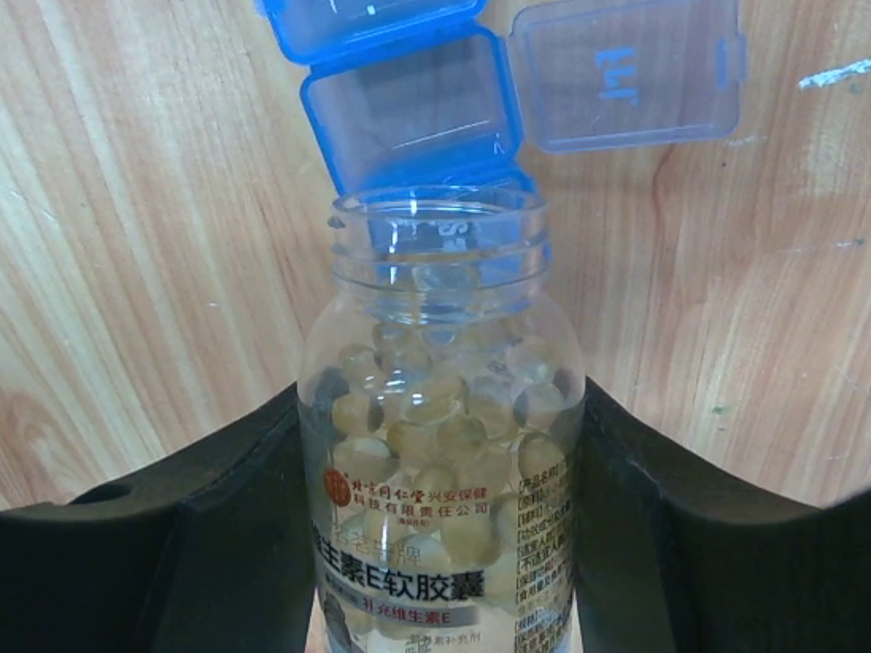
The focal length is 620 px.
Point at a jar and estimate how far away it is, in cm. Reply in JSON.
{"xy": [441, 386], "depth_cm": 9.2}
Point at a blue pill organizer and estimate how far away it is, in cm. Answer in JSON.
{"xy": [415, 97], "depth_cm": 13.4}
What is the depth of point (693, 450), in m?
0.212
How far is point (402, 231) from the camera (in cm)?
9.2
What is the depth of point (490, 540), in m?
0.095
